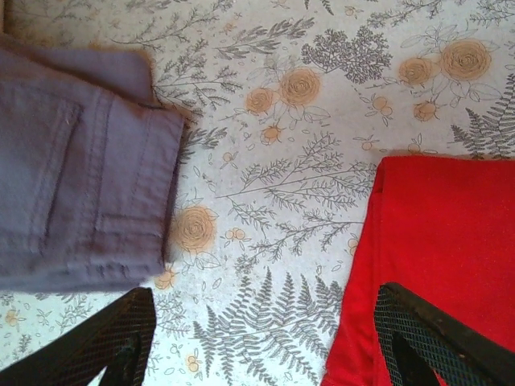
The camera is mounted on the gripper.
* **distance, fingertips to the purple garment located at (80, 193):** 23.1cm
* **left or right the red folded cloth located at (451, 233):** Right
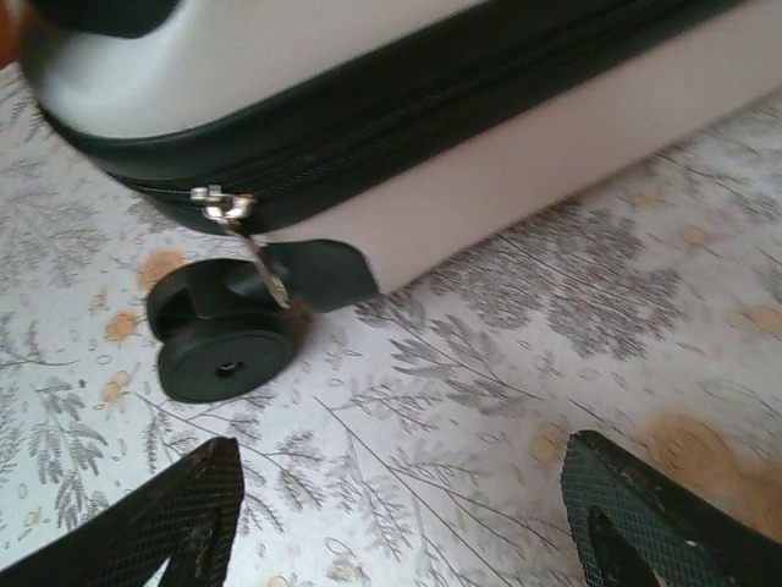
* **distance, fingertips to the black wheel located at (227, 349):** 12.4cm
